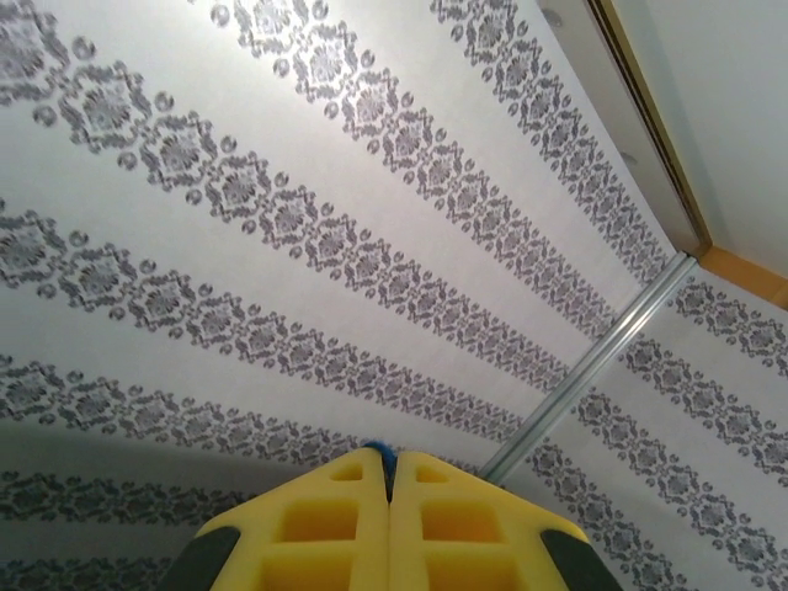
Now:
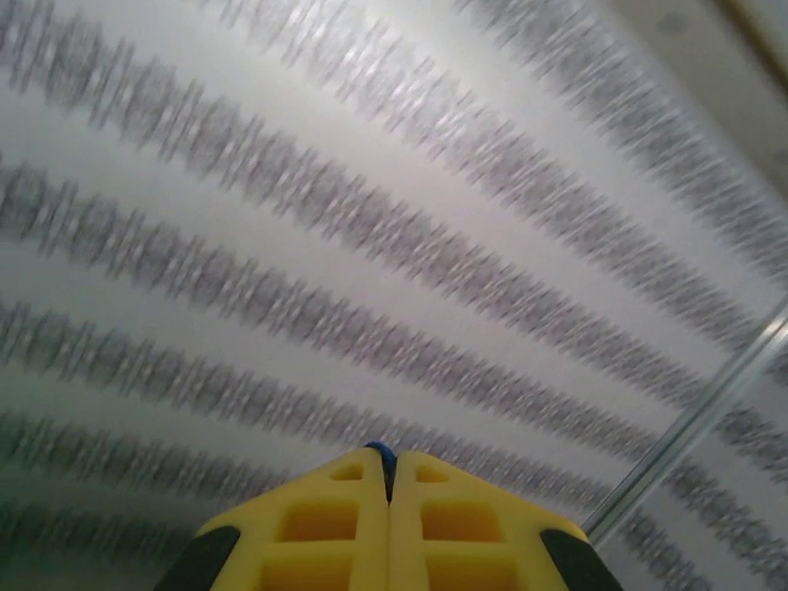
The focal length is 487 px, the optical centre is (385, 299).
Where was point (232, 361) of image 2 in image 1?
[54, 357]
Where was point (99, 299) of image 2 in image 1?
out of view
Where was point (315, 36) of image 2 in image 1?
out of view
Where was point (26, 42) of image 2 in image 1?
out of view
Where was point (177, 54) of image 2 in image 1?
out of view
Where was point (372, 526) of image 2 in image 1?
on the gripper
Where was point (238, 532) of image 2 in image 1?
on the gripper
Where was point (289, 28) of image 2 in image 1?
out of view
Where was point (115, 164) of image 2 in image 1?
out of view
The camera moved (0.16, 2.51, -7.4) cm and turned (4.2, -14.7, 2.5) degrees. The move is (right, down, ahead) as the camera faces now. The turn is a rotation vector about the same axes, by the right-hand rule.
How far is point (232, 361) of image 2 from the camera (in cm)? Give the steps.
Same point in image 1: (54, 357)
Lens distortion: small
Without the rotation = (54, 357) rotated by (-4.2, 14.7, -2.5) degrees = (213, 395)
Disparity in y = 395 - 361 = 34 px
Pixels from centre = 395 - 299 = 96 px
Depth = (focal length * move down - pixels from centre * move ahead) / disparity = (487 * 2.51 - 96 * (-7.4)) / 34 = (1222.37 - (-710.4)) / 34 = 1932.77 / 34 = 56.8 cm
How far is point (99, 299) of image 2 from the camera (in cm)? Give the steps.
Same point in image 1: out of view, so can't triangulate
Depth ~ 49.5 cm
